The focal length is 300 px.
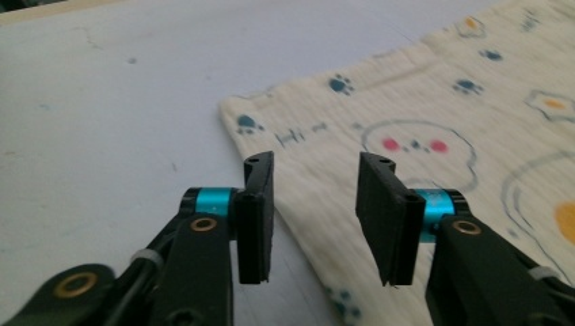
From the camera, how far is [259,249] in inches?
2.90

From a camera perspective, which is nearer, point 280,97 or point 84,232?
point 84,232

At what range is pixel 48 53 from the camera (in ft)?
0.67

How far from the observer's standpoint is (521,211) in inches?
5.35

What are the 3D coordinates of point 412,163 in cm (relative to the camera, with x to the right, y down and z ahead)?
(6.4, 0.0, 15.1)

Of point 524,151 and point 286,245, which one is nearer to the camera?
point 286,245

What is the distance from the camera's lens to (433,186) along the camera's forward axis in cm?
14.3

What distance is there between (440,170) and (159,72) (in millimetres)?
180

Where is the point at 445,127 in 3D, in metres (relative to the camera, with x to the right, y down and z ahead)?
(0.090, -0.021, 0.167)

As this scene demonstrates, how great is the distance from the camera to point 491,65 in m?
0.20

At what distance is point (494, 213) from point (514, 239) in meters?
0.01

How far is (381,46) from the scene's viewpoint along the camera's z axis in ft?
0.70

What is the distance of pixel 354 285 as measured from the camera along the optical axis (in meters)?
0.12

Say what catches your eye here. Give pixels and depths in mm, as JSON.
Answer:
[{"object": "cloth", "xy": [434, 128], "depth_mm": 166}, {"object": "white mat", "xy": [115, 102], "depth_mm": 176}]

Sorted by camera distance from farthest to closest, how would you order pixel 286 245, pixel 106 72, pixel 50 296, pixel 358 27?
pixel 358 27
pixel 106 72
pixel 286 245
pixel 50 296

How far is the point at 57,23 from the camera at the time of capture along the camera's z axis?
229mm

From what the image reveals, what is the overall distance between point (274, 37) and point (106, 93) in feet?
0.40

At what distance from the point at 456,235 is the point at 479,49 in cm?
20.7
